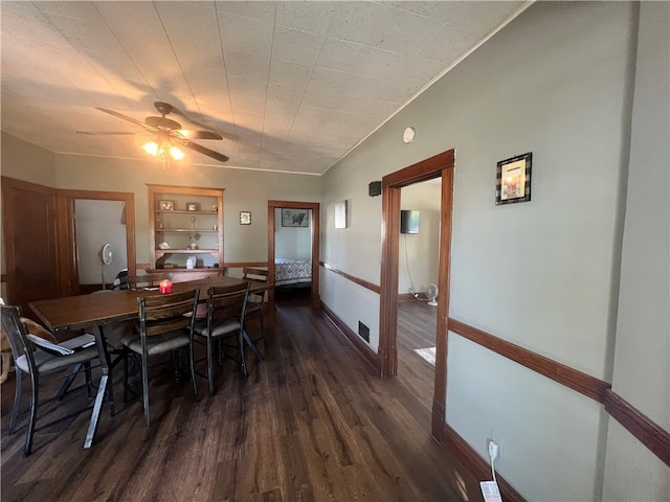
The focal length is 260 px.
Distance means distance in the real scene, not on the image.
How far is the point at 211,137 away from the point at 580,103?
255cm

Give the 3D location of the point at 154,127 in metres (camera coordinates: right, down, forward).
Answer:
(-1.54, -1.06, 2.25)

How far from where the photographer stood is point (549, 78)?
1157 mm

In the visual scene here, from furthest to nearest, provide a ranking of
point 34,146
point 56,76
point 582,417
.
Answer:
point 34,146 → point 56,76 → point 582,417

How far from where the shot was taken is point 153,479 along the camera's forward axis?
1518 mm

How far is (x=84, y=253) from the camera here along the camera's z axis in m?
5.35

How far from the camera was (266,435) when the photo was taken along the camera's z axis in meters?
1.87

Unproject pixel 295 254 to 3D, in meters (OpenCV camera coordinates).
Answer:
(-1.18, 0.11, 7.96)

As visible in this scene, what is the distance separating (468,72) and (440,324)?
162cm

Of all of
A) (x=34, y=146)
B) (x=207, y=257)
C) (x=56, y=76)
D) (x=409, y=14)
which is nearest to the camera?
(x=409, y=14)

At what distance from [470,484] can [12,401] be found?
350 centimetres

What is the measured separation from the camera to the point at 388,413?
2.15m

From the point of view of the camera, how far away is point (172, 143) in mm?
2459

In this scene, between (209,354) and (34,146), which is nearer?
(209,354)

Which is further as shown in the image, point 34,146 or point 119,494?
point 34,146

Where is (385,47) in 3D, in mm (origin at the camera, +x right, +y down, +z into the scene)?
(299, -1198, 1555)

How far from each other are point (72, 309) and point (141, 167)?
298 cm

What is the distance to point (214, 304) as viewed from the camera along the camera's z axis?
2.35m

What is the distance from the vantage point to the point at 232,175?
465 cm

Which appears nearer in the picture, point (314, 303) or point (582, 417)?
point (582, 417)

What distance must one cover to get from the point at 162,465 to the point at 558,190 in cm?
258

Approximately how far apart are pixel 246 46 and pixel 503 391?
7.98 feet

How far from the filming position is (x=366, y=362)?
2.94 metres
